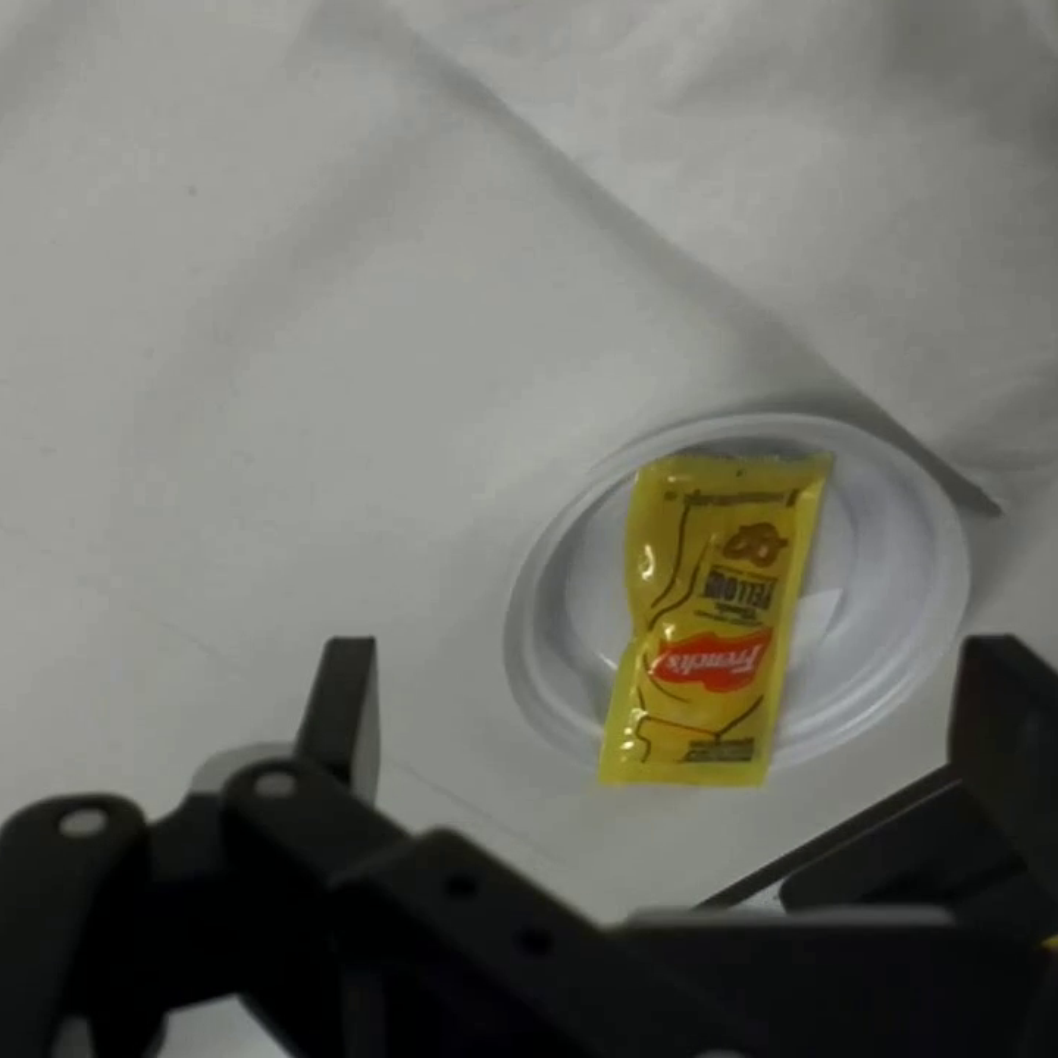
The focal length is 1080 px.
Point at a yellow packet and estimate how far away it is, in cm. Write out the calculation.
Position in the image: (720, 516)
Edges: (629, 608), (791, 627)
Size in the image = √((791 − 629)² + (627 − 608)²) = 163 px
Actual size ≈ 3.4 cm
Depth = focal length × actual size ÷ size in the image = 1080 × 3.4 ÷ 163 = 22.5 cm
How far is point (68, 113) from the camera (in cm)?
15.9
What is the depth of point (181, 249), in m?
0.174
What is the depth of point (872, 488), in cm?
21.7
